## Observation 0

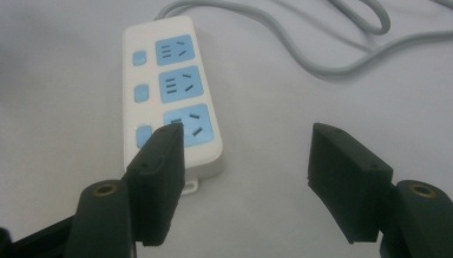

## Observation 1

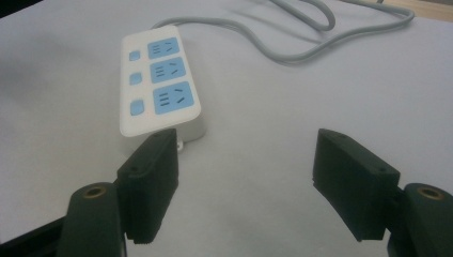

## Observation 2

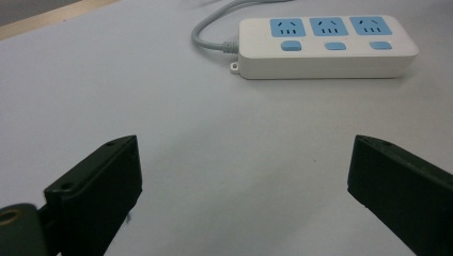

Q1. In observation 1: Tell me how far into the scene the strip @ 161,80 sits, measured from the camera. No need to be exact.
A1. About 23 centimeters from the camera.

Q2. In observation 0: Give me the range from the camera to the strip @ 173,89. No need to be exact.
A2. Approximately 21 centimeters.

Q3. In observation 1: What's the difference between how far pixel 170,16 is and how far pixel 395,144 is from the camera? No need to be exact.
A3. Looks like 17 centimeters.

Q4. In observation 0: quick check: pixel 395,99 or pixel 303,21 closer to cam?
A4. Pixel 395,99 is in front.

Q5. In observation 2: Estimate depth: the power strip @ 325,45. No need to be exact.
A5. Around 22 centimeters.

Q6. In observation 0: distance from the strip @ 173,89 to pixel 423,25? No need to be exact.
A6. Around 27 centimeters, point to point.

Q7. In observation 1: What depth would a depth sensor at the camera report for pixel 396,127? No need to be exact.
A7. It's roughly 20 centimeters from the lens.

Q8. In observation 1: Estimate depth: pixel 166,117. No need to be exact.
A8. I'd estimate 20 centimeters.

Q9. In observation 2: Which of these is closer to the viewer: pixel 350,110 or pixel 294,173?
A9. Pixel 294,173, I think.

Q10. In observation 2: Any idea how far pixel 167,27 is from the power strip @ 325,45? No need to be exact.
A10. My estimate is 20 centimeters.

